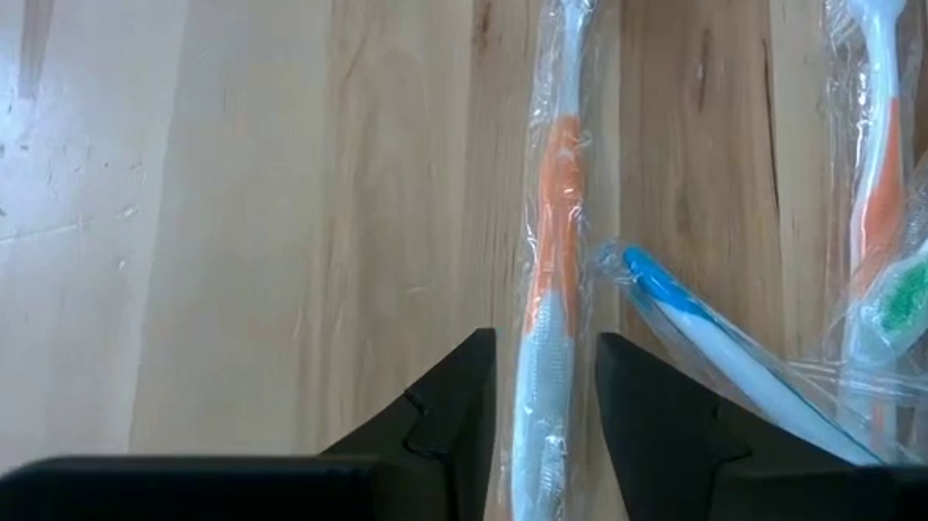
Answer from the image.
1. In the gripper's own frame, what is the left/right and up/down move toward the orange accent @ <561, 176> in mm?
right 6 mm and up 32 mm
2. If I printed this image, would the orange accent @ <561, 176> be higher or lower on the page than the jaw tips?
higher
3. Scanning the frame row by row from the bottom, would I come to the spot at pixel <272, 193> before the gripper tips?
no
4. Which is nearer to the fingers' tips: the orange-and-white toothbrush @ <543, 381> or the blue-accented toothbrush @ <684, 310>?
the orange-and-white toothbrush
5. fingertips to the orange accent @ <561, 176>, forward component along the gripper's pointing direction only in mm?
around 46 mm
